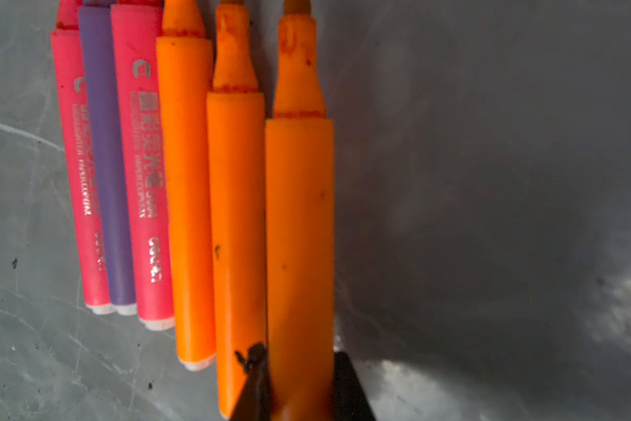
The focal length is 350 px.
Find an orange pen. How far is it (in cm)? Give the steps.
Pixel: (309, 391)
Edge pixels: (267, 239), (333, 239)
Span in pixels = 333 - 267 = 66 px
Actual span ≈ 1.3 cm
Distance = focal length * actual span / span in pixels = 350 * 1.3 / 66 = 6.9 cm
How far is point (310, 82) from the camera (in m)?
0.069
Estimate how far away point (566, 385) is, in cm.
8.1
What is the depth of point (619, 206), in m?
0.069
